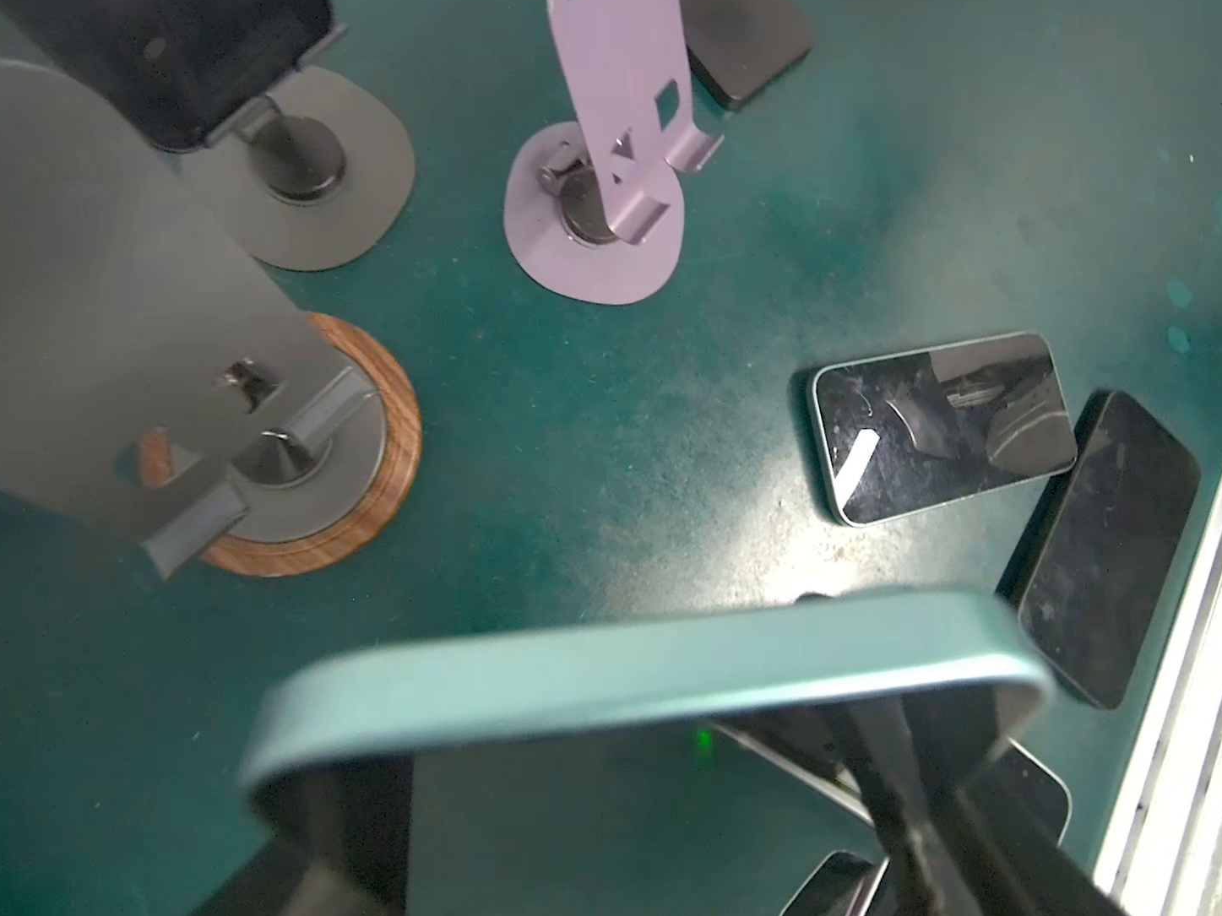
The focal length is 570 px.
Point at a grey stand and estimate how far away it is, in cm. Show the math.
Pixel: (62, 317)
Endpoints: (14, 494), (168, 172)
Span in pixels = √((168 - 14)² + (494 - 172)²) = 357 px
Real span ≈ 7.2 cm
Depth = focal length × real span / span in pixels = 570 × 7.2 / 357 = 11.5 cm
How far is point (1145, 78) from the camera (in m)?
0.372
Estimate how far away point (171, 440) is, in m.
0.145
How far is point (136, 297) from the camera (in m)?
0.120
